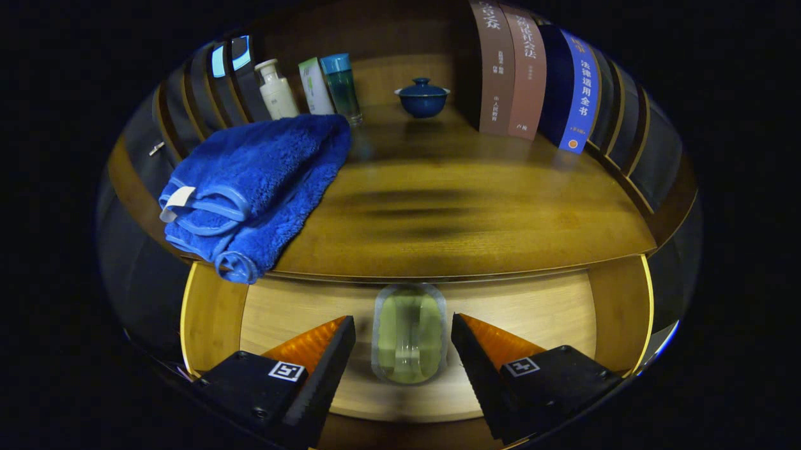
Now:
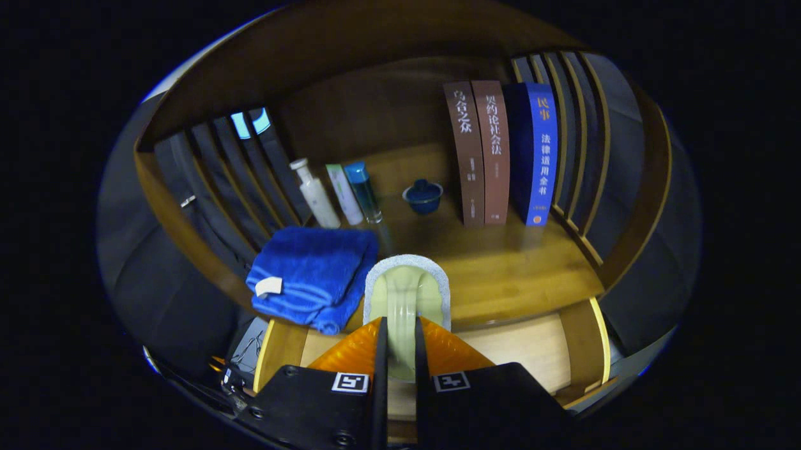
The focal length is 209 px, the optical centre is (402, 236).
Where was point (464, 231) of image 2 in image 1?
[478, 138]
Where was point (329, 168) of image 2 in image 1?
[302, 65]
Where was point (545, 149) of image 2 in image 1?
[586, 72]
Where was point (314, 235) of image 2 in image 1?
[258, 127]
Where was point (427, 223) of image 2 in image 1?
[425, 128]
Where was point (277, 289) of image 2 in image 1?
[183, 201]
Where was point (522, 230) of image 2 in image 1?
[553, 153]
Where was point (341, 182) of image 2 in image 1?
[313, 78]
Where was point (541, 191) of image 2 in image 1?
[582, 111]
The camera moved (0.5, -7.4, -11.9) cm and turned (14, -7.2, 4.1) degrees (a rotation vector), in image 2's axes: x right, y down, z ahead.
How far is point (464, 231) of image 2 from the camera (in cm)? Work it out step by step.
Same point in image 1: (478, 138)
Lens distortion: too large to triangulate
Estimated depth ≈ 33.5 cm
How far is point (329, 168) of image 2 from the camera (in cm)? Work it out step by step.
Same point in image 1: (302, 65)
Lens distortion: too large to triangulate
Estimated depth ≈ 35.6 cm
